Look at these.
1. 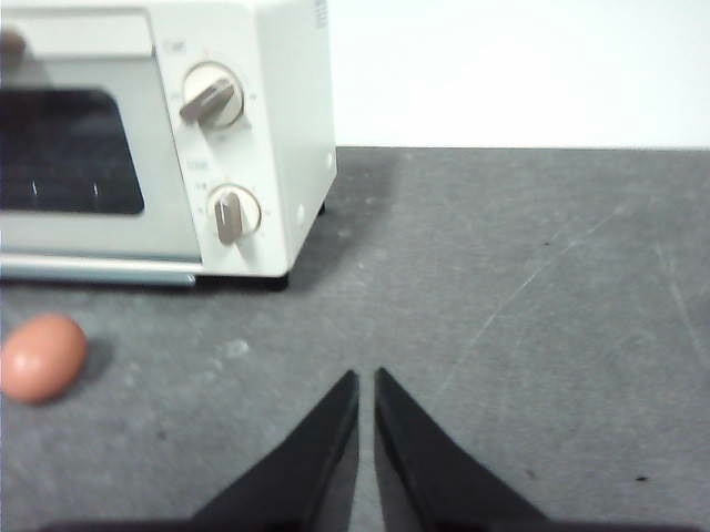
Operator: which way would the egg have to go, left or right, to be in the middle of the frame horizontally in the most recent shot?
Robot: right
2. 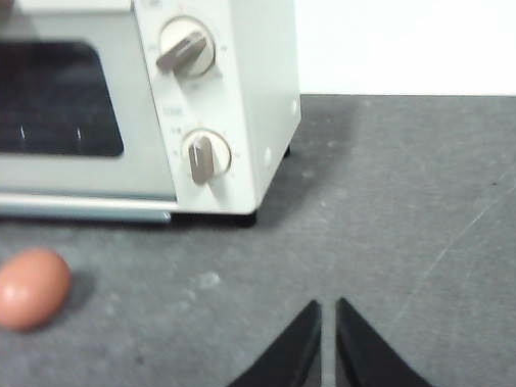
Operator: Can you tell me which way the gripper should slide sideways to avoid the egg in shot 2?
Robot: right
